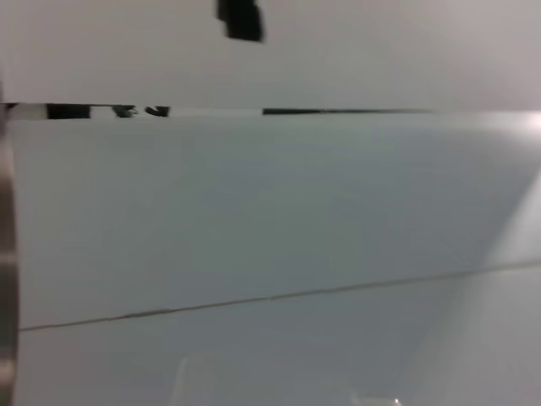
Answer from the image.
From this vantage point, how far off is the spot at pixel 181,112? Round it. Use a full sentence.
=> The camera sees the spot at pixel 181,112 at a depth of 87 cm.
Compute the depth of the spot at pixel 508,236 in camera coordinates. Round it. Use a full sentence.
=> From where the picture was taken, the spot at pixel 508,236 is about 78 cm away.
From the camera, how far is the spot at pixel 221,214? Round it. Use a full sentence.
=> By my estimate, the spot at pixel 221,214 is 71 cm from the camera.
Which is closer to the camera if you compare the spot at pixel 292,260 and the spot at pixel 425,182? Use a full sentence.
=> Comparing how far the spot at pixel 292,260 and the spot at pixel 425,182 are from the camera, the nearer is the spot at pixel 292,260.
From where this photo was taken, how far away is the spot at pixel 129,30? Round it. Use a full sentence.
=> Looking through the camera, the spot at pixel 129,30 is about 75 cm away.
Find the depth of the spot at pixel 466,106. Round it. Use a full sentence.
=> By my estimate, the spot at pixel 466,106 is 101 cm from the camera.
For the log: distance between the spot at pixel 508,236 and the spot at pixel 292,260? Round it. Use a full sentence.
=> The spot at pixel 292,260 lies at a distance from the spot at pixel 508,236 of about 35 cm.
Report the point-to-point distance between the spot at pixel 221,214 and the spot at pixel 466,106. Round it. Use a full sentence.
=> Between the spot at pixel 221,214 and the spot at pixel 466,106, the distance is 58 cm.
